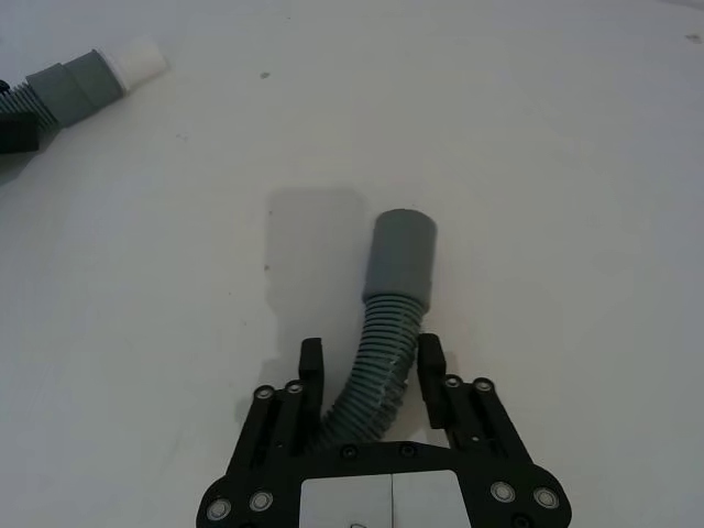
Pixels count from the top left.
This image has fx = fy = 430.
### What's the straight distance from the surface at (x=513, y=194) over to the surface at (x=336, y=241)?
Roughly 8.6 centimeters in a straight line.

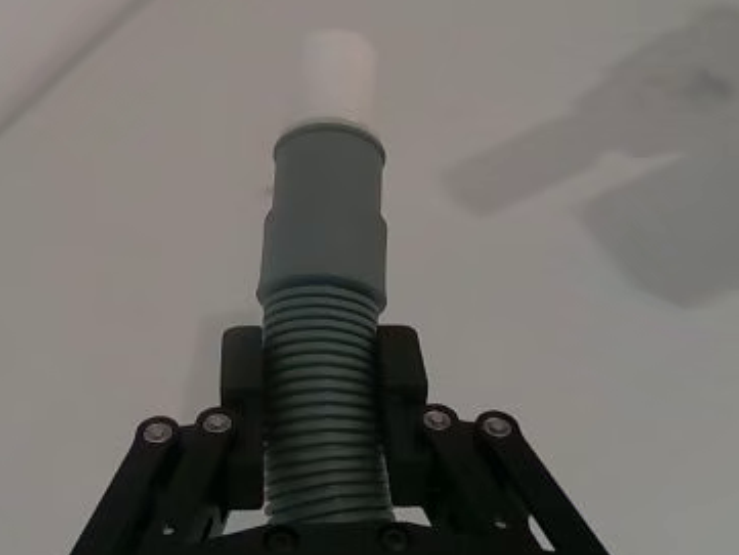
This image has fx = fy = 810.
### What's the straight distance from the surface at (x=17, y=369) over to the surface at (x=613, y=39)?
Roughly 30.7 centimeters in a straight line.

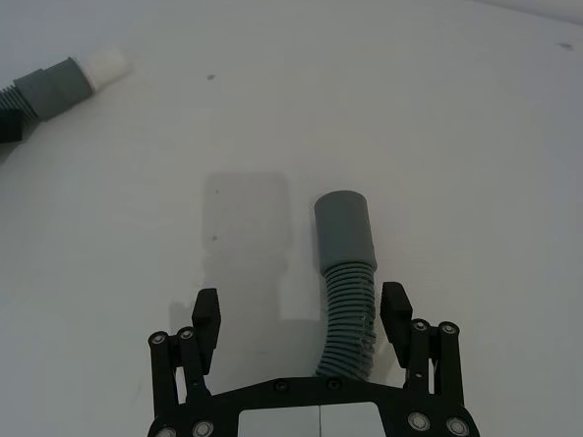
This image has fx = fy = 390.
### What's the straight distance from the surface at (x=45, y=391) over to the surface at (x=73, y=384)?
Roughly 1.2 centimeters in a straight line.

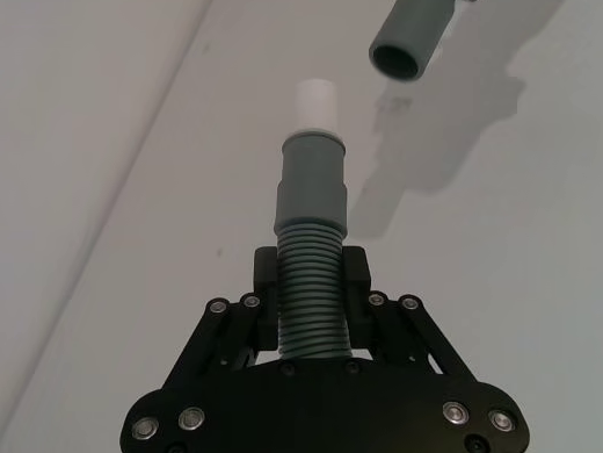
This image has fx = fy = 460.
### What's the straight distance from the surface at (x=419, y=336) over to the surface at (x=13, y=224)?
Roughly 42.9 centimeters in a straight line.

